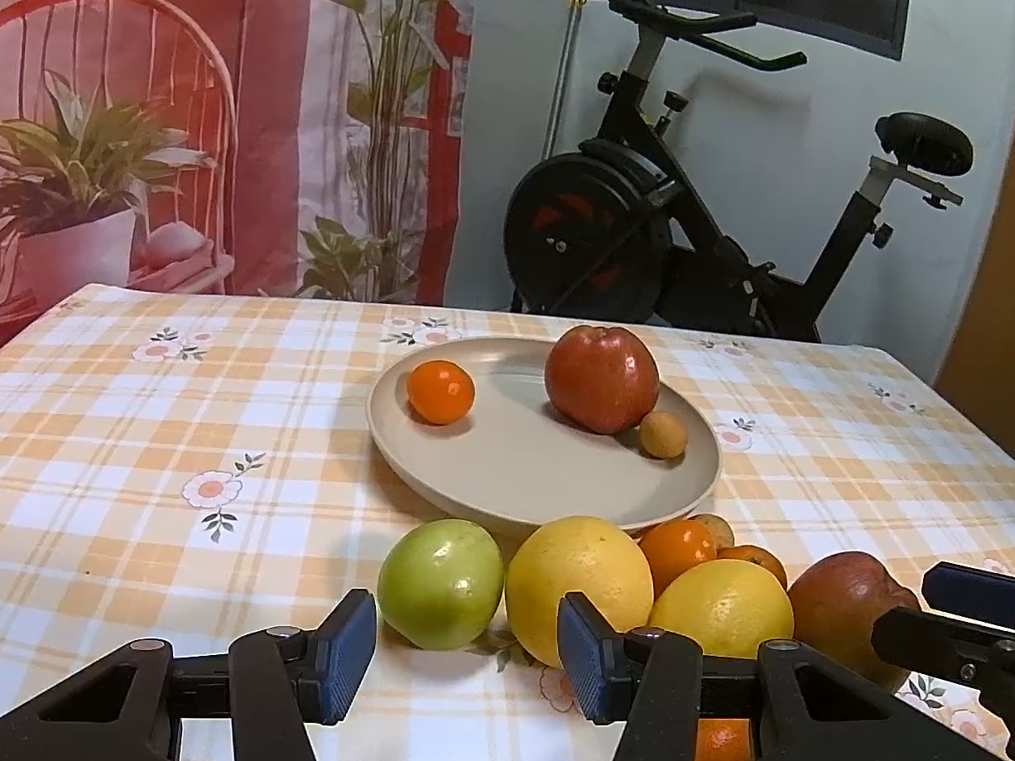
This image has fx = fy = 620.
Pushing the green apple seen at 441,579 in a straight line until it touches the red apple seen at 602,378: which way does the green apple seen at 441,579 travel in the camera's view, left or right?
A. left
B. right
B.

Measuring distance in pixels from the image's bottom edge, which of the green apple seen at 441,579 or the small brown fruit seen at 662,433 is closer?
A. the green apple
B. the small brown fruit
A.

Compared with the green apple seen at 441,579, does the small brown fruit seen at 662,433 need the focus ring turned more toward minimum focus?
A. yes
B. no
B.

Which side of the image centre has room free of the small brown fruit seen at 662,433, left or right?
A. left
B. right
A.

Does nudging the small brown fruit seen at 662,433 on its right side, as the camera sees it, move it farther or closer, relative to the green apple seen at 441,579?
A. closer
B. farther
A.

